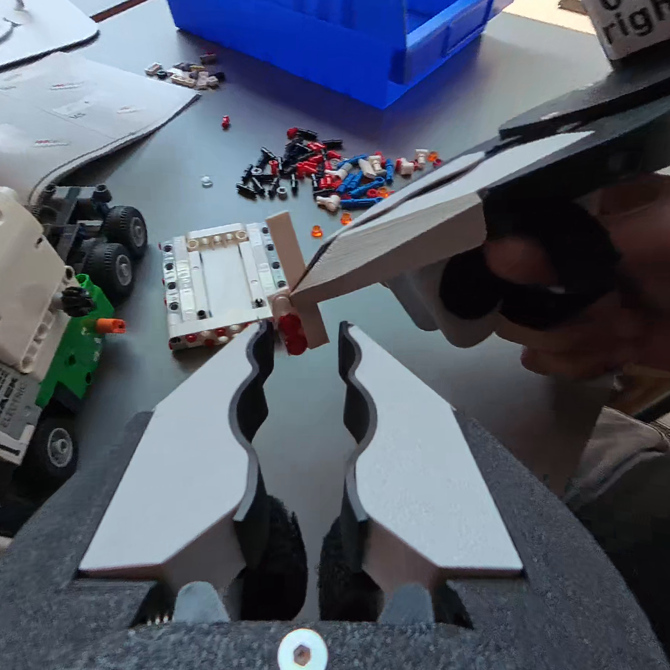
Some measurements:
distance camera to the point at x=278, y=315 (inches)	5.6
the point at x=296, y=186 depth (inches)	12.1
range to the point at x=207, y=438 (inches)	3.3
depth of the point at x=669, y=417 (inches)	40.2
